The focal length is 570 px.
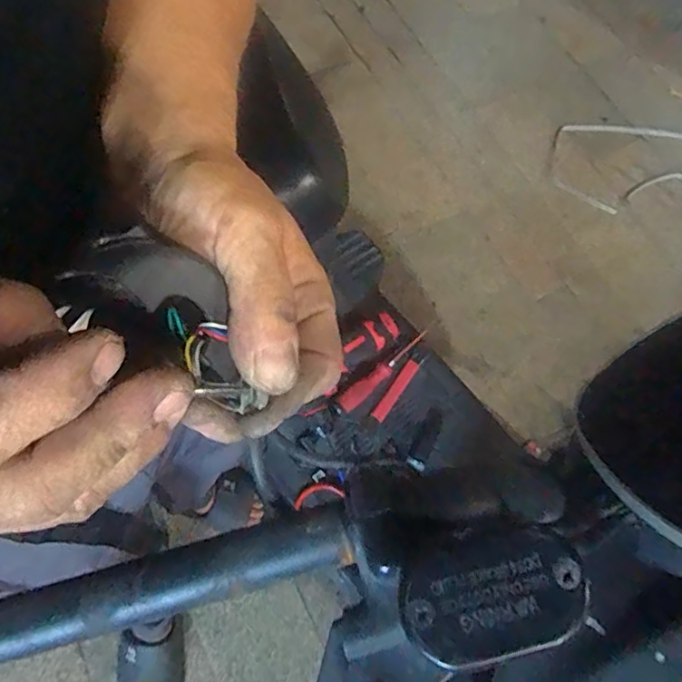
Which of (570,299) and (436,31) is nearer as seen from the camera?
(570,299)

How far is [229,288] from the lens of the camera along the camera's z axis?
19.0 centimetres

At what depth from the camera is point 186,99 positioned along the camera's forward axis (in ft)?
0.772

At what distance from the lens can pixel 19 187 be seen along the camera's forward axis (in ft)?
0.742

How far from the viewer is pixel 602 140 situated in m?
1.565

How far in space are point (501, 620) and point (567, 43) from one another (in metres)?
1.922

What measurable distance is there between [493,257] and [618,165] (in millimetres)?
475

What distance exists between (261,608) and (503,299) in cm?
85.1

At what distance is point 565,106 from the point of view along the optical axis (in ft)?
5.275

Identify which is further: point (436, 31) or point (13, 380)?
point (436, 31)

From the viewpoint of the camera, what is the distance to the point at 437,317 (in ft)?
4.347

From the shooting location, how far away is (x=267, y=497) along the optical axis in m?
0.211

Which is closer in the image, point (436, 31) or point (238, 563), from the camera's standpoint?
point (238, 563)

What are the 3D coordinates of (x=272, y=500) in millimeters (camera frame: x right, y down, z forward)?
(-25, 59, 212)

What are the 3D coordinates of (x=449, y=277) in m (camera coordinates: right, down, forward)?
(0.259, -0.150, 1.365)

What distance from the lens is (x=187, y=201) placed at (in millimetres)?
197

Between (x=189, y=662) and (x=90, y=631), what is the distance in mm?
957

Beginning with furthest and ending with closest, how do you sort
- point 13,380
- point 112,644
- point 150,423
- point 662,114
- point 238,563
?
point 662,114 → point 112,644 → point 238,563 → point 150,423 → point 13,380

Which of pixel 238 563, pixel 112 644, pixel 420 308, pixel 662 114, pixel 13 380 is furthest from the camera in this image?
pixel 662 114

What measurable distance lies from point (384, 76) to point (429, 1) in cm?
33.7

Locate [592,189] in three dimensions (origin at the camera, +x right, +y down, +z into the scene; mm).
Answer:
(657, -394, 1493)

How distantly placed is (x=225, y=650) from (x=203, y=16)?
1056mm

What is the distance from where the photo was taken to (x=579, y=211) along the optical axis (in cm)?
146.8
